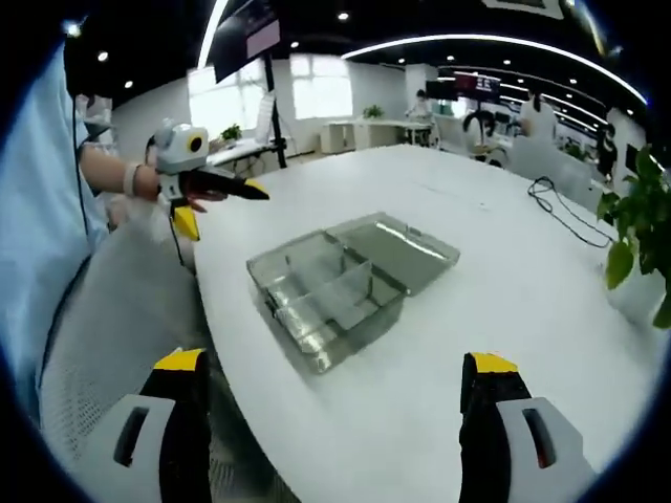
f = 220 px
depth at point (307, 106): 159.8 inches
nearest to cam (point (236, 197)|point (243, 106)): Point (236, 197)
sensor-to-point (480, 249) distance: 12.3 inches
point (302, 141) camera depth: 175.2 inches
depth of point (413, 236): 12.3 inches
